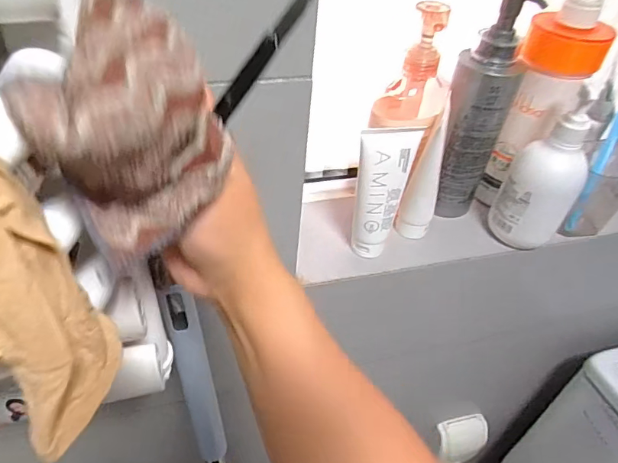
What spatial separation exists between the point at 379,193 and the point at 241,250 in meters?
0.244

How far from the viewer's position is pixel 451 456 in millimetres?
801

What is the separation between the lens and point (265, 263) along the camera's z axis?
0.241m

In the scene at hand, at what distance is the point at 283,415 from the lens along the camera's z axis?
24.0cm

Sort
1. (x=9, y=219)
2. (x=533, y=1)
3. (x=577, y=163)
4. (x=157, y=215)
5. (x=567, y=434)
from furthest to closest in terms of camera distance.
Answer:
(x=567, y=434) > (x=577, y=163) > (x=533, y=1) > (x=157, y=215) > (x=9, y=219)

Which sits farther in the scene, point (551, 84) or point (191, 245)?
point (551, 84)

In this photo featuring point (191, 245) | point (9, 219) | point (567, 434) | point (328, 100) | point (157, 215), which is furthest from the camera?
point (567, 434)

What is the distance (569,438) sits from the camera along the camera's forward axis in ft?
2.466

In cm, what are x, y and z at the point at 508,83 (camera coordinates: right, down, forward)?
(19.1, -14.2, 45.4)

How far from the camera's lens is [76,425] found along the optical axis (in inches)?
6.58

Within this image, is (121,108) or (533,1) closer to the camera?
(121,108)

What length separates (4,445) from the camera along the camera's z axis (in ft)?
2.364

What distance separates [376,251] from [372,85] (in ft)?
0.616

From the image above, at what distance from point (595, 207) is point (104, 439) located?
0.756 meters

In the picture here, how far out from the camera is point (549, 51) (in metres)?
0.475

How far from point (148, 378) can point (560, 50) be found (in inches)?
18.95

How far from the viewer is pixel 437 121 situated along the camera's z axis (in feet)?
1.535

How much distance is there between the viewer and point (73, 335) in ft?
0.566

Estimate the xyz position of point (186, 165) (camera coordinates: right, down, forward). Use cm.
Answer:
(-5.2, -2.8, 19.6)

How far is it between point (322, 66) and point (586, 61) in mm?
267

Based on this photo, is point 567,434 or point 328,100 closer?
point 328,100

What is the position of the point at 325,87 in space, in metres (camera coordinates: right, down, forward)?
(0.019, -0.167, 0.540)

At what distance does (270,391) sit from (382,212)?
261mm
